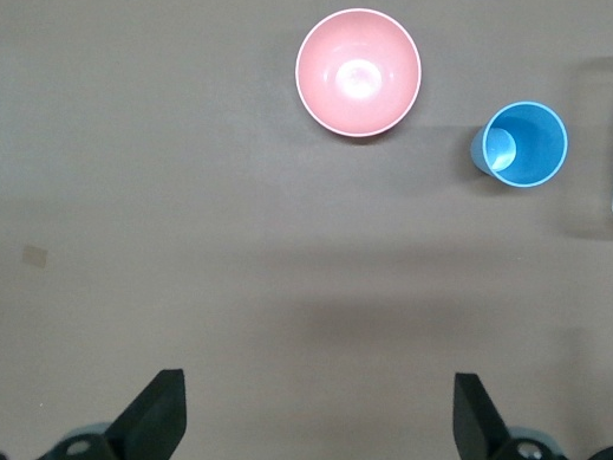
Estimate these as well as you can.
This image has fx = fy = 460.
To face the bowl seen at <357, 63> head-on, the hand should translate 1.9 centimetres to the right and 19.3 centimetres up.
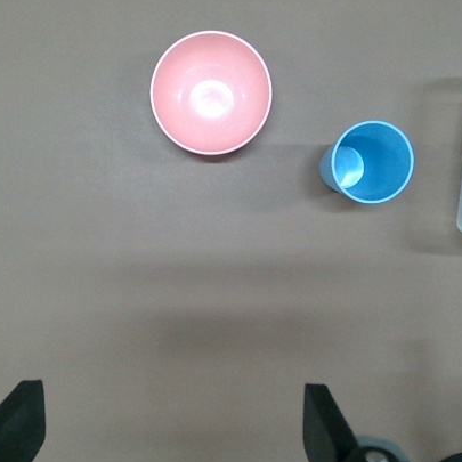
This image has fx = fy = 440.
To face the bowl seen at <210, 81> head-on, the hand should translate 1.8 centimetres to the right and 19.7 centimetres up.
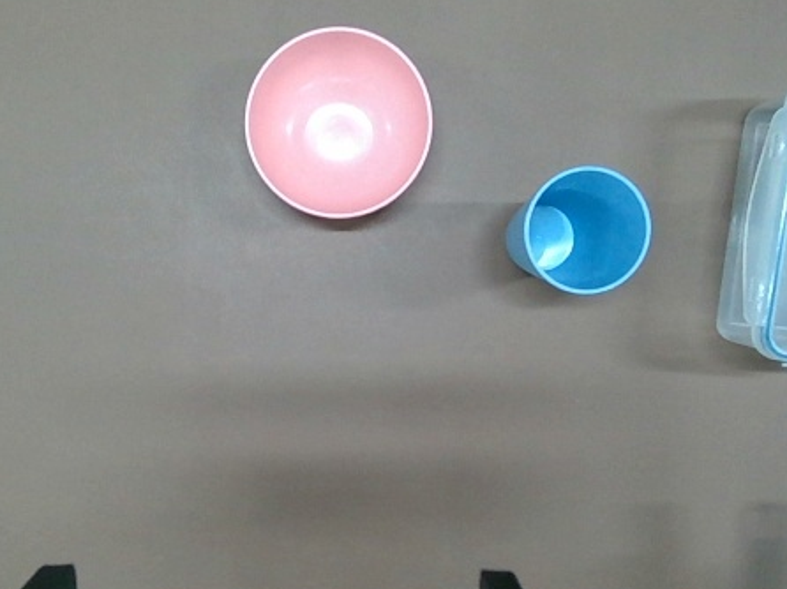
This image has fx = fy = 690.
To face the bowl seen at <337, 104> head-on, the hand should translate 2.1 centimetres to the right and 19.6 centimetres up.
